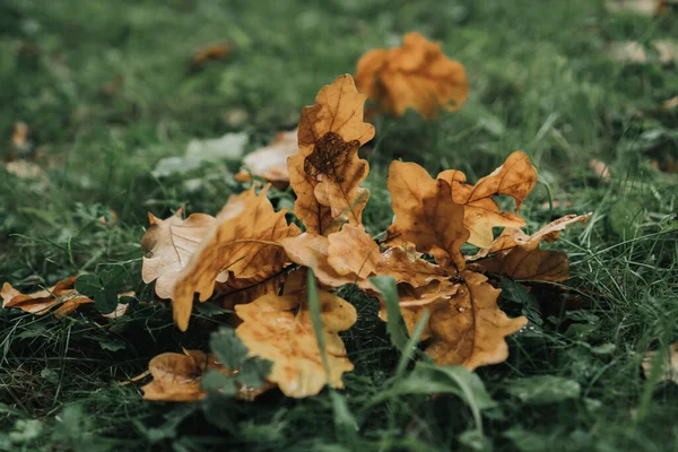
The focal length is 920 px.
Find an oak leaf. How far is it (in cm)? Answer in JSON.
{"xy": [357, 259], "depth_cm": 52.9}
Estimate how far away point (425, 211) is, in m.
0.54
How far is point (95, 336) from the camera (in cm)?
56.9
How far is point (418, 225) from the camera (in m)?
0.54
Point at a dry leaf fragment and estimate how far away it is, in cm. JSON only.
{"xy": [331, 159], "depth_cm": 55.6}
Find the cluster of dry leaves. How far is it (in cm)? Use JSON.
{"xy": [350, 254], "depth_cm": 52.6}
